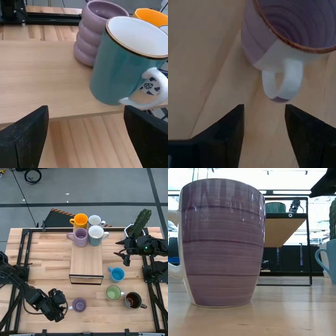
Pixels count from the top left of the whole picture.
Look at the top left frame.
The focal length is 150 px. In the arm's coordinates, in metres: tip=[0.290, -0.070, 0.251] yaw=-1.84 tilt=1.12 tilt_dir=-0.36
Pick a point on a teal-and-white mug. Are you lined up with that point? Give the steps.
Teal-and-white mug: at (124, 65)
Where the gripper would land if lowered vertically: (65, 162)
Offset right in the picture ≈ 0.059 m
Offset up in the picture ≈ 0.090 m
Picture right, in the arm's axes = (cos(yaw), sin(yaw)) = (cos(-1.84), sin(-1.84)) = (-0.266, -0.964)
Picture up, in the arm's axes = (-sin(yaw), cos(yaw)) = (0.964, -0.266)
Move = offset right · picture right + offset up · picture up = 0.059 · (-0.266, -0.964) + 0.090 · (0.964, -0.266) = (0.071, -0.081) m
Goal = tip + move = (0.290, -0.070) + (0.071, -0.081) = (0.361, -0.151) m
Distance to move = √(0.071² + (-0.081)²) = 0.108 m
Lined up (within 0.02 m)? 0.108 ≥ 0.02, so no
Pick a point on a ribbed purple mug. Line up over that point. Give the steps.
Ribbed purple mug: at (92, 32)
Where the gripper would land if lowered vertically: (65, 162)
Offset right in the picture ≈ 0.029 m
Offset up in the picture ≈ 0.185 m
Picture right, in the arm's axes = (cos(yaw), sin(yaw)) = (cos(-1.84), sin(-1.84)) = (-0.266, -0.964)
Picture up, in the arm's axes = (-sin(yaw), cos(yaw)) = (0.964, -0.266)
Move = offset right · picture right + offset up · picture up = 0.029 · (-0.266, -0.964) + 0.185 · (0.964, -0.266) = (0.171, -0.077) m
Goal = tip + move = (0.290, -0.070) + (0.171, -0.077) = (0.461, -0.147) m
Distance to move = √(0.171² + (-0.077)²) = 0.188 m
Already lined up (within 0.02 m)? 0.188 ≥ 0.02, so no
